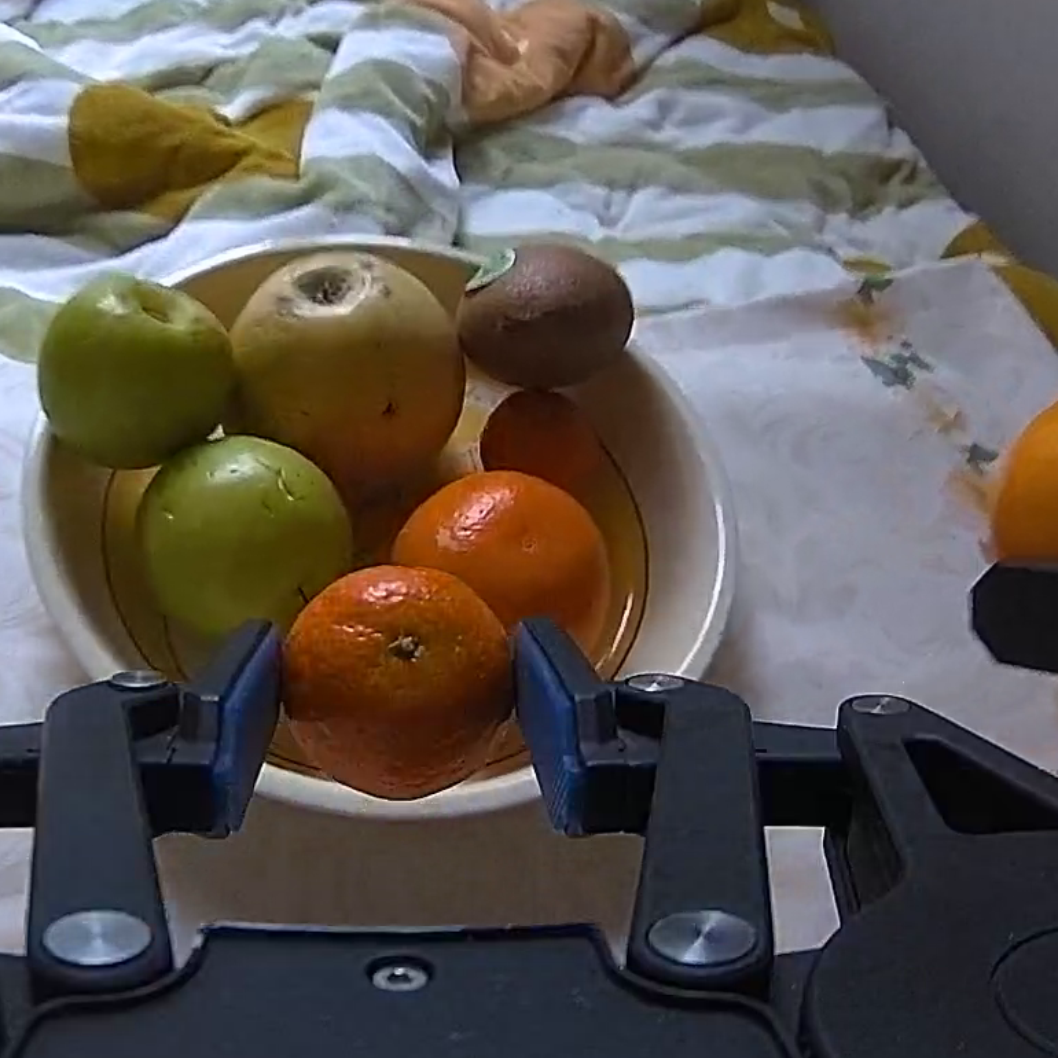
If the tangerine at [399, 661] and the yellow apple at [349, 363] swapped places, would the tangerine at [399, 661] look smaller to the camera afterward?
A) no B) yes
Answer:
B
Putting the yellow apple at [349, 363] and the kiwi at [544, 315] in a lunchbox without changing their sideways order in the image, on which side does the kiwi at [544, 315] end up: right or left?
A) right B) left
Answer:
A
Suppose the picture is drawn on a screen starting at its bottom row. Which shows up first, the kiwi at [544, 315] or the tangerine at [399, 661]?
A) the kiwi B) the tangerine
Answer:
B
If the arm on the image's right takes whichever of the two is further right, which does it take, the kiwi at [544, 315] or the yellow apple at [349, 363]?
A) the kiwi B) the yellow apple
Answer:
A
